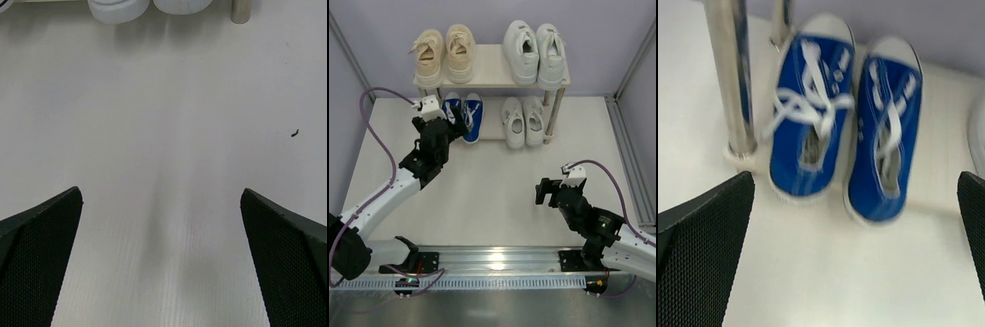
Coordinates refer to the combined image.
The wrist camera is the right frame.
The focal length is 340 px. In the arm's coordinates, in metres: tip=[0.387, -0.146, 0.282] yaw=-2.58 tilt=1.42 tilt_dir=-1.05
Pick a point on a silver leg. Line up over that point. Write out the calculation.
Silver leg: pixel (729, 45)
Where the gripper would land: (797, 276)
Gap right in the image ~ -0.076 m
Gap up in the image ~ 0.108 m
Image right, in the arm's axes = (cos(yaw), sin(yaw)) = (cos(-2.58), sin(-2.58)) = (-0.846, -0.533)
Image up, in the arm's axes = (-sin(yaw), cos(yaw)) = (0.533, -0.846)
Move = gap right * image right + gap up * image up = -0.076 * (-0.846, -0.533) + 0.108 * (0.533, -0.846) = (0.122, -0.051) m
Target = tip + move = (0.387, -0.146) + (0.122, -0.051) = (0.509, -0.197) m
Distance to move = sqrt(0.122**2 + (-0.051)**2) = 0.132 m
Lined up before moving (within 0.02 m)? 0.132 >= 0.02, so no
